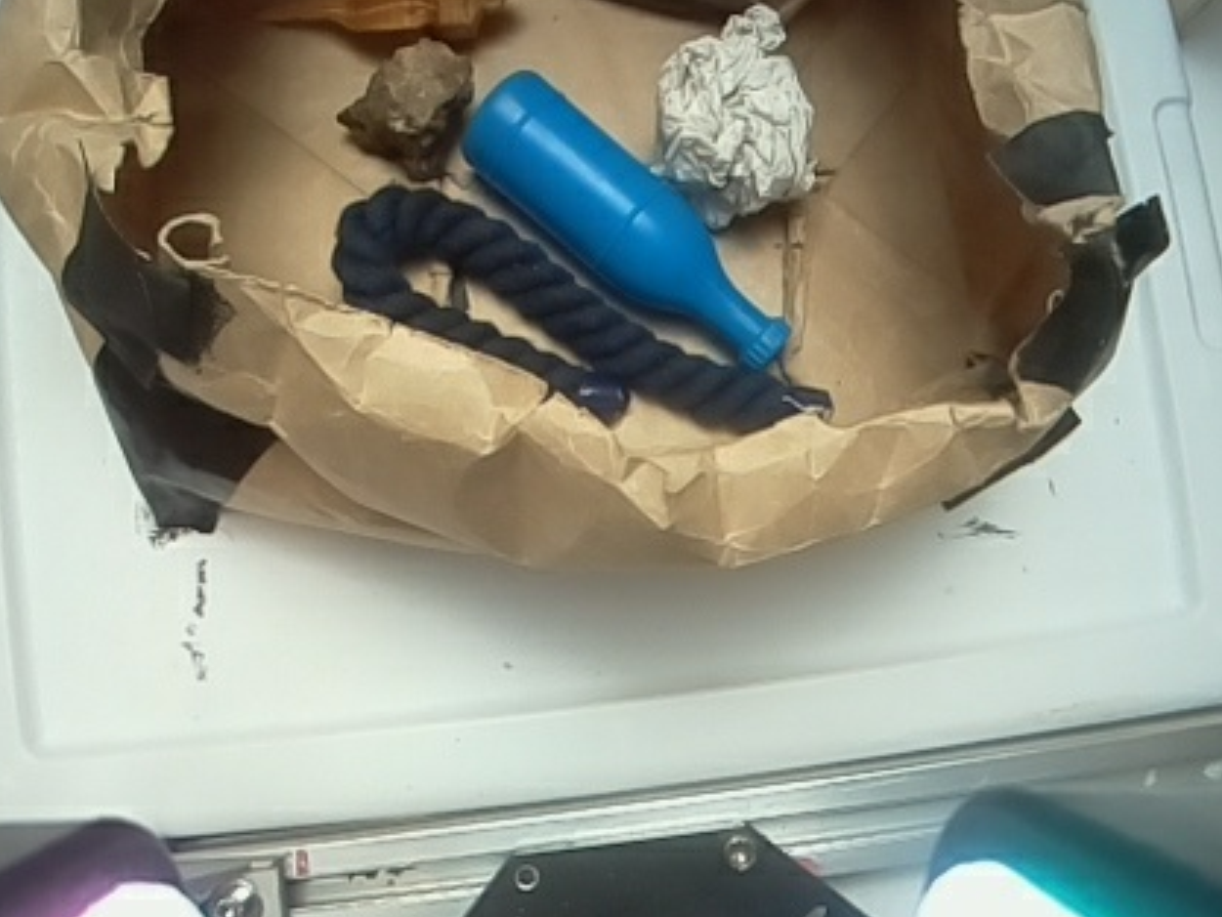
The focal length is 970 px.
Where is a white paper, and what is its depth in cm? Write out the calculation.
Pixel: (737, 106)
Endpoints: (699, 39), (758, 211)
Apparent size = √((758 − 699)² + (211 − 39)²) = 182 px
Physical size ≈ 5.2 cm
Depth = focal length × physical size ÷ apparent size = 970 × 5.2 ÷ 182 = 27.7 cm
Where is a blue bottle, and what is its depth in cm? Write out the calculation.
Pixel: (622, 212)
Endpoints: (482, 104), (780, 356)
Apparent size = √((780 − 482)² + (356 − 104)²) = 390 px
Physical size ≈ 11.4 cm
Depth = focal length × physical size ÷ apparent size = 970 × 11.4 ÷ 390 = 28.4 cm
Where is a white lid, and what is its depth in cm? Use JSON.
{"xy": [608, 643], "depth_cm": 29.3}
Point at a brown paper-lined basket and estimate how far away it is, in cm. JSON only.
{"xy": [520, 452], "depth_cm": 18.6}
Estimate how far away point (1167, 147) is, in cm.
29.6
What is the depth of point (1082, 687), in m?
0.290
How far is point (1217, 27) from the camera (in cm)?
30.1
